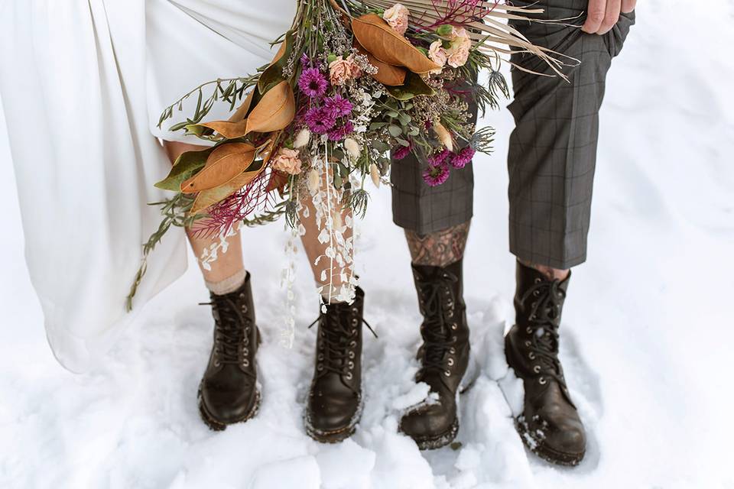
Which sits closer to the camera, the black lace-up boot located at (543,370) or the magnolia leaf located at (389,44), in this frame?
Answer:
The magnolia leaf sits closer.
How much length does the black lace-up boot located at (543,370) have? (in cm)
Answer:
I make the black lace-up boot located at (543,370) about 33.7 centimetres.
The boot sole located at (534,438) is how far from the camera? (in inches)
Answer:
61.1 inches, roughly.
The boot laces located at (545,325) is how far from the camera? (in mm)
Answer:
That's 1615 millimetres.
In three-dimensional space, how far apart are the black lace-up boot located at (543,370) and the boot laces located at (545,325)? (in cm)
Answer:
Around 7.8 centimetres, point to point.
